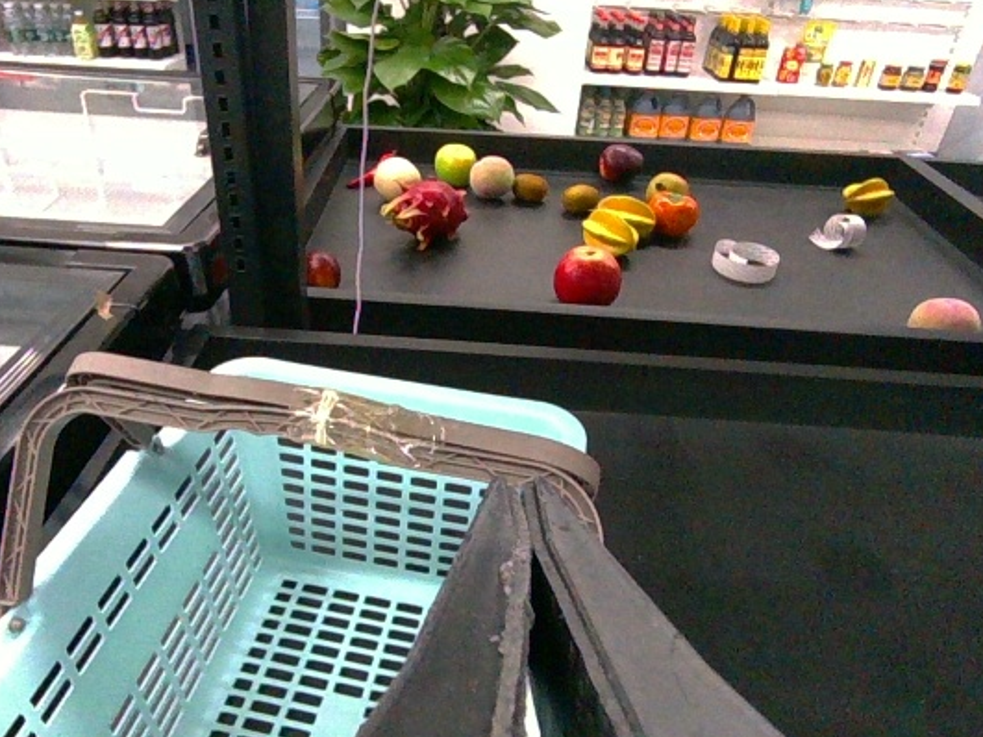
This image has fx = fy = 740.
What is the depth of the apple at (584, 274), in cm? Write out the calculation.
Actual span ≈ 9.3 cm
Edge pixels: (554, 274), (621, 274)
Apparent span = 621 − 554 = 67 px
Distance = focal length × actual span ÷ apparent span = 740 × 9.3 ÷ 67 = 102.7 cm
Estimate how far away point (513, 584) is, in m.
0.077
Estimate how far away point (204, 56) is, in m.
0.721
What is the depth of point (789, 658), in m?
0.607
